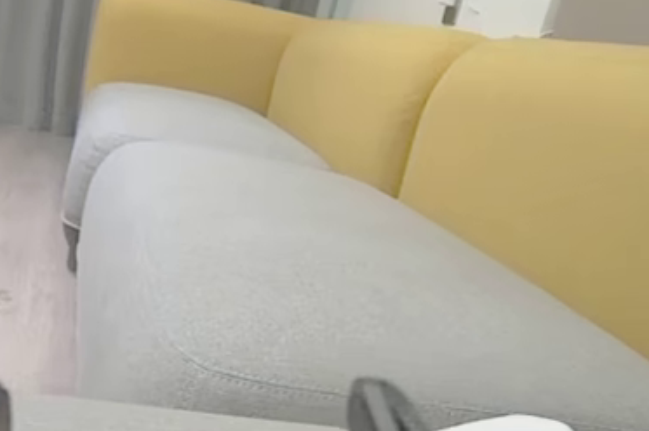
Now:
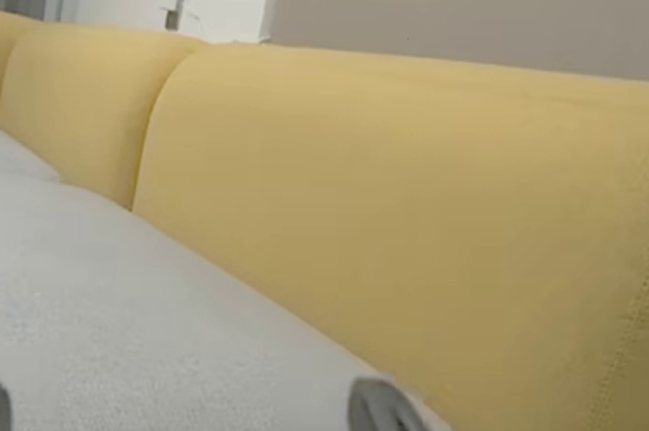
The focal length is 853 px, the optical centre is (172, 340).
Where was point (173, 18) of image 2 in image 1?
[451, 13]
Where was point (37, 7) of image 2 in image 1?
[311, 4]
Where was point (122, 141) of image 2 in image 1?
[393, 134]
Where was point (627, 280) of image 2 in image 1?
out of view
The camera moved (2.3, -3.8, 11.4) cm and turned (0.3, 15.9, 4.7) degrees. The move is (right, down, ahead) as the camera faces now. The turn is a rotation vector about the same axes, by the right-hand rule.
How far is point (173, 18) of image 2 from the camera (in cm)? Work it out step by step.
Match in image 1: (451, 13)
Lens distortion: small
Corrected for the turn = (451, 13) rotated by (-0.3, -15.9, -4.7) degrees = (179, 21)
Shift in x = 179 - 173 = 6 px, too small to triangulate
Depth ≈ 229.7 cm
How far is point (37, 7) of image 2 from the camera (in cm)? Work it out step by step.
Match in image 1: (311, 4)
Lens distortion: small
Corrected for the turn = (311, 4) rotated by (-0.3, -15.9, -4.7) degrees = (45, 9)
Shift in x = 45 - 37 = 8 px, too small to triangulate
Depth ≈ 347.8 cm
